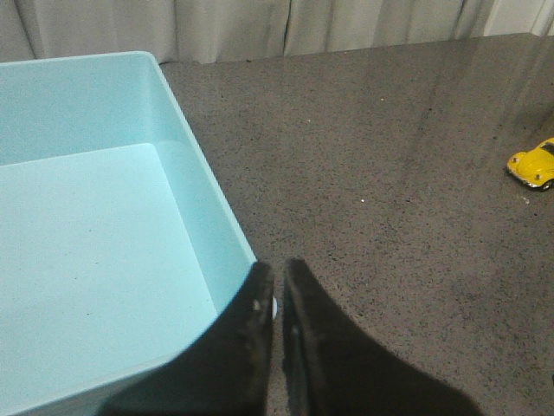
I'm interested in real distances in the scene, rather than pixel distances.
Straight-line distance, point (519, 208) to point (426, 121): 6.8 inches.
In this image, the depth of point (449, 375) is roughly 11.8 inches.
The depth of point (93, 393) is 6.9 inches.
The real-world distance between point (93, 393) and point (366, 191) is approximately 12.9 inches.
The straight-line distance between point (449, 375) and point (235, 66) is 20.1 inches.
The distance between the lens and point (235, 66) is 25.7 inches.
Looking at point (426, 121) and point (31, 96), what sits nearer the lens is point (31, 96).
